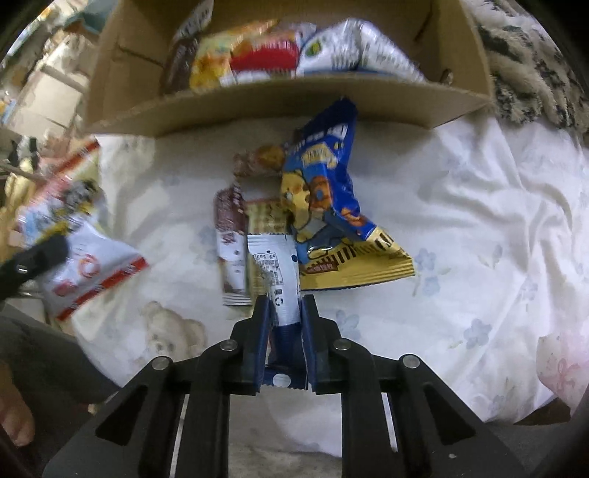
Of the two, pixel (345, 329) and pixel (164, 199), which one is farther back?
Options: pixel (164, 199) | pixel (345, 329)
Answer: pixel (164, 199)
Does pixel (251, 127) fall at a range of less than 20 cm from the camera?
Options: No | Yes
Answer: Yes
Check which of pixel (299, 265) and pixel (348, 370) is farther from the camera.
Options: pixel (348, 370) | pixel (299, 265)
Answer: pixel (299, 265)
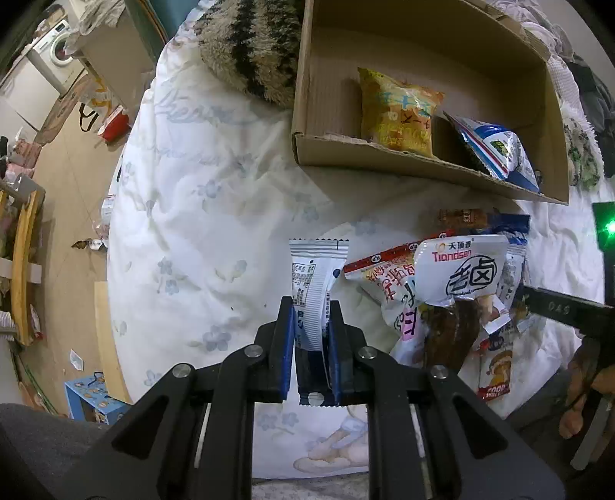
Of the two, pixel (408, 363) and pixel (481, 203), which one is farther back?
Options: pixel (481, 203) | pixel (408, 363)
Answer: pixel (481, 203)
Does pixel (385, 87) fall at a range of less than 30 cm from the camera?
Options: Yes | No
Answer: Yes
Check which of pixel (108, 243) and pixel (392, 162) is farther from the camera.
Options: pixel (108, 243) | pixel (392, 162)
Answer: pixel (108, 243)
